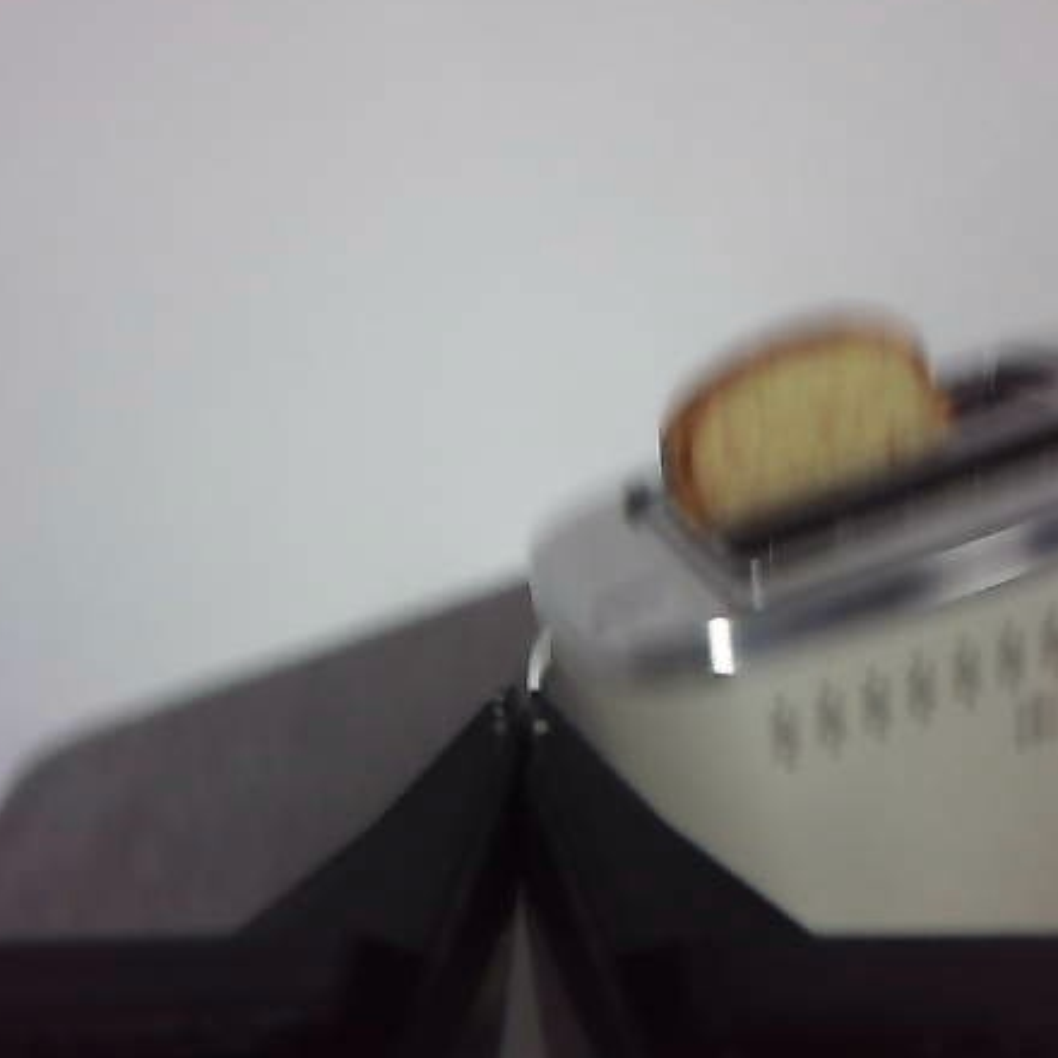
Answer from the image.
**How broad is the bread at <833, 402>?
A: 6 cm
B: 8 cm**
A

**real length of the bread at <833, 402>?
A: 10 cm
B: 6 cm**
A

